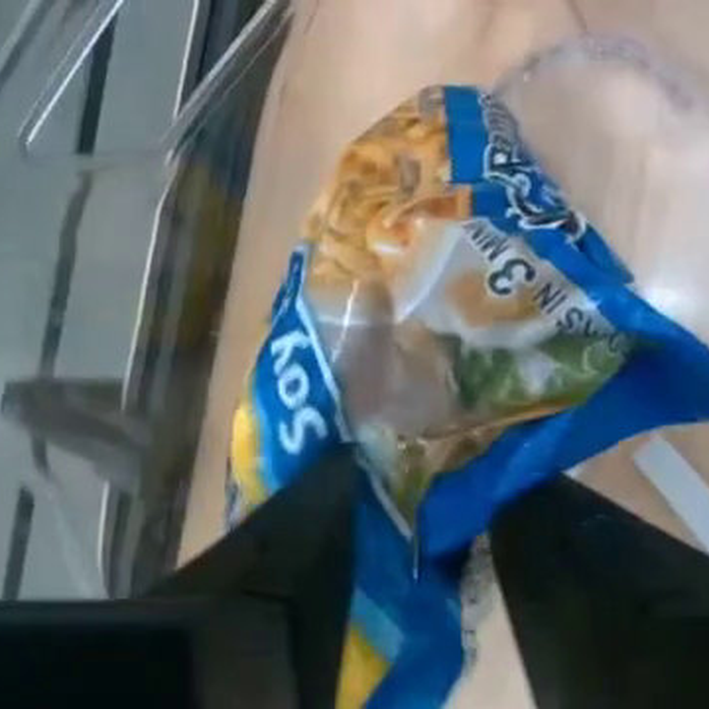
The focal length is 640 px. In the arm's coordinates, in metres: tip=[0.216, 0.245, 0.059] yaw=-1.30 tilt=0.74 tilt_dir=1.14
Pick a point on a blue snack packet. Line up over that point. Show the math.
Blue snack packet: pixel (465, 375)
Spot straight below the gripper: (429, 471)
Error right in the image ~ 0.015 m
Error up in the image ~ 0.014 m
Image right, in the arm's axes = (cos(yaw), sin(yaw)) = (cos(-1.30), sin(-1.30)) = (0.267, -0.964)
Image up, in the arm's axes = (-sin(yaw), cos(yaw)) = (0.964, 0.267)
Move = error right * image right + error up * image up = 0.015 * (0.267, -0.964) + 0.014 * (0.964, 0.267) = (0.018, -0.011) m
Target = tip + move = (0.216, 0.245) + (0.018, -0.011) = (0.234, 0.234) m
Length of the move = sqrt(0.018**2 + (-0.011)**2) = 0.021 m
Lined up before the move (within 0.02 m)? 0.021 >= 0.02, so no
